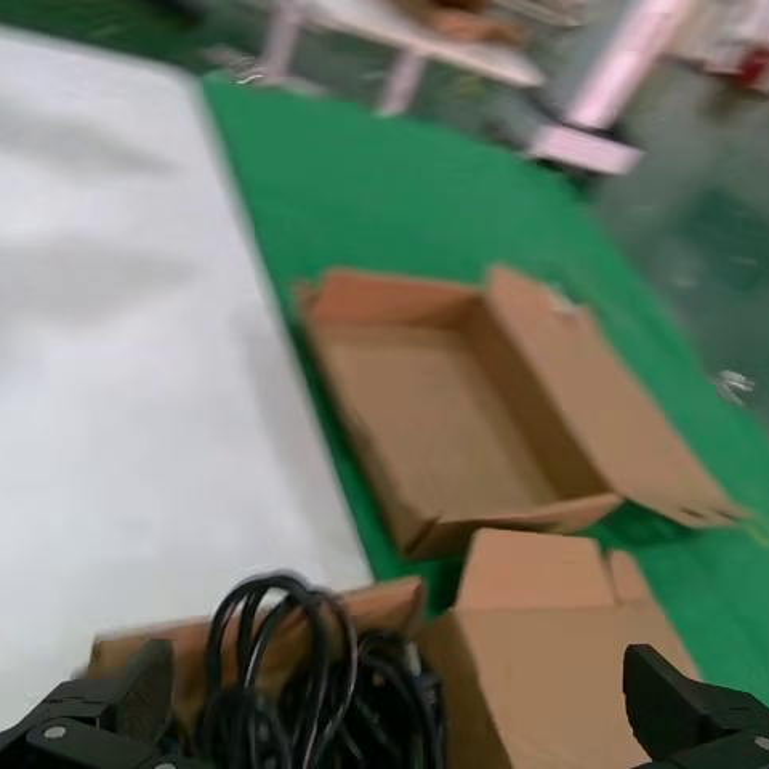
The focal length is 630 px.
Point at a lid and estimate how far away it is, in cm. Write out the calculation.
Position in the image: (607, 409)
Endpoints: (499, 268), (697, 525)
Size in pixels = √((697 − 499)² + (525 − 268)²) = 324 px
Real size ≈ 30.7 cm
Depth = focal length × real size / size in pixels = 630 × 30.7 / 324 = 59.7 cm
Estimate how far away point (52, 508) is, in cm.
36.1
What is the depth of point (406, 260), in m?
0.702
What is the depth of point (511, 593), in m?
0.392
